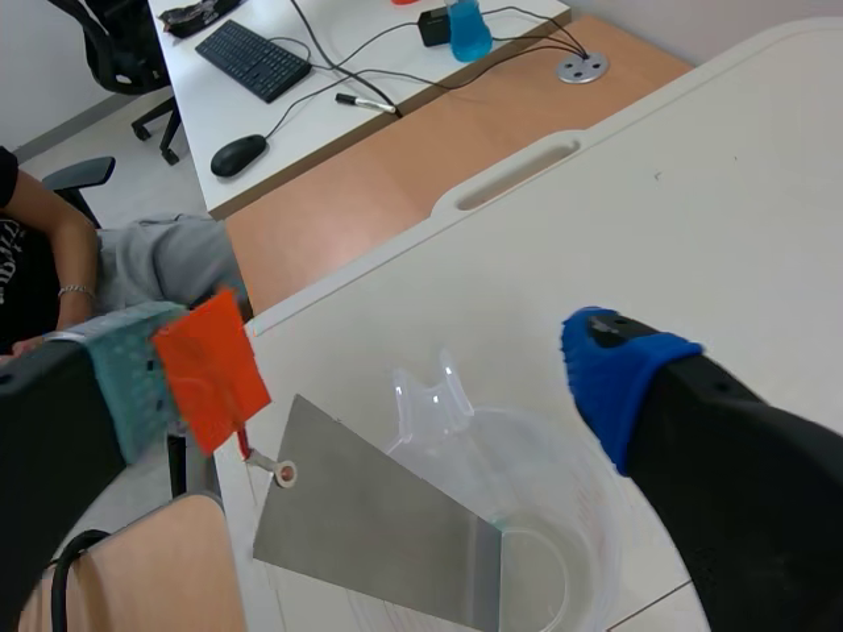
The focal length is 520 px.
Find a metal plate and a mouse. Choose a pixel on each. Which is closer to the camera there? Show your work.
Metal plate: at (574, 69), depth ~ 78.5 cm
Mouse: at (239, 154), depth ~ 86.6 cm
Compare the depths: 78.5 < 86.6
Closer: metal plate
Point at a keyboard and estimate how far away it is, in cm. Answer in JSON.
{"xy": [256, 62], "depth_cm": 105.1}
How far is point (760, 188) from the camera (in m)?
0.319
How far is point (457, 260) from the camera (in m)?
0.354
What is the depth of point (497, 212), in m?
0.367
